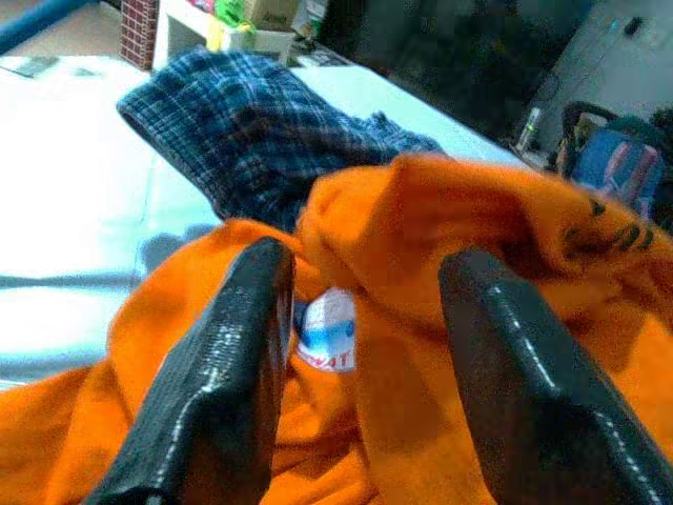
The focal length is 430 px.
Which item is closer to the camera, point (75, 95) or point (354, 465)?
point (354, 465)

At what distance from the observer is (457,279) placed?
89 mm

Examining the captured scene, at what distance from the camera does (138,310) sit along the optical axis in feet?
0.572

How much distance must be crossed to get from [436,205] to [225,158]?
0.541 ft

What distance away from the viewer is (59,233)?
0.245 metres

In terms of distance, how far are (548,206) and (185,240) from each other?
0.221 meters

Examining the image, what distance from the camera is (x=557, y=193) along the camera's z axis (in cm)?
12.0

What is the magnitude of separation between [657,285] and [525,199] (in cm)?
8.0

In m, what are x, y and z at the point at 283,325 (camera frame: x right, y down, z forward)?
(-0.010, 0.015, 0.081)

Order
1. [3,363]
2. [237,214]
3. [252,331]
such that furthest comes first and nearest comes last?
[237,214] → [3,363] → [252,331]

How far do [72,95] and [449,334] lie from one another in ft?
1.306

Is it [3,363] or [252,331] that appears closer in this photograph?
[252,331]

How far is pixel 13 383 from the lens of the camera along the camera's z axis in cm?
17.4

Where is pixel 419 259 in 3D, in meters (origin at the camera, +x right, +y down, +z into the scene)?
(0.023, 0.003, 0.123)

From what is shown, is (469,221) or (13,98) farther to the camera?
(13,98)

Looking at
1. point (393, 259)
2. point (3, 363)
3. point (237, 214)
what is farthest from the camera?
point (237, 214)

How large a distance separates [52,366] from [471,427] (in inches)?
7.20

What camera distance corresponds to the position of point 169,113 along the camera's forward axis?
0.239 meters

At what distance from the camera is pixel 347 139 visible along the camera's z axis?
0.891 ft

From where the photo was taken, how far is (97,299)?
0.219m

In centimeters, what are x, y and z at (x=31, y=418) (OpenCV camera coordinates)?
(-10.9, 6.0, 15.0)

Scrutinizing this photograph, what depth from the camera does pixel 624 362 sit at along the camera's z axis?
14.2 cm

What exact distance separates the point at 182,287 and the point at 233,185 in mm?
84
